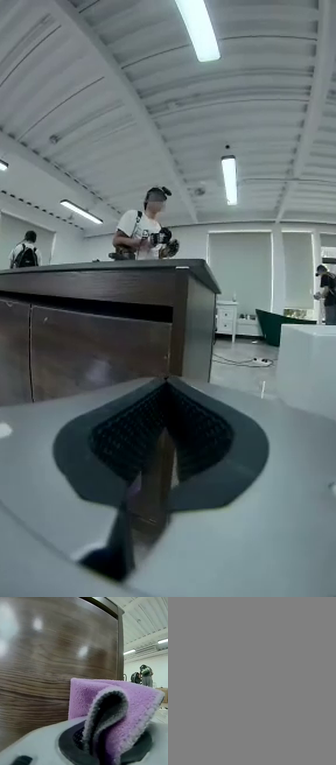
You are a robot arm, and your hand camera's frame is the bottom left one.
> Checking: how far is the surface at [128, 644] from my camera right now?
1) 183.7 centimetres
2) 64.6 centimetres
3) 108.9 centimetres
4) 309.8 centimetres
4
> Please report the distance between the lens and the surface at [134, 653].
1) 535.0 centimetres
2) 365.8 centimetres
2
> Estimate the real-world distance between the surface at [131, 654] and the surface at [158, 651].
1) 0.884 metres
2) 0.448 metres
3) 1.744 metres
3
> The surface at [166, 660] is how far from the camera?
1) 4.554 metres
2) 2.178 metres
2
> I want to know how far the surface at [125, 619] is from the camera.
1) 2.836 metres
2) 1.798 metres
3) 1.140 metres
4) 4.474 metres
2
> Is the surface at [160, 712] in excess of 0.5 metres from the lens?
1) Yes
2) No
1
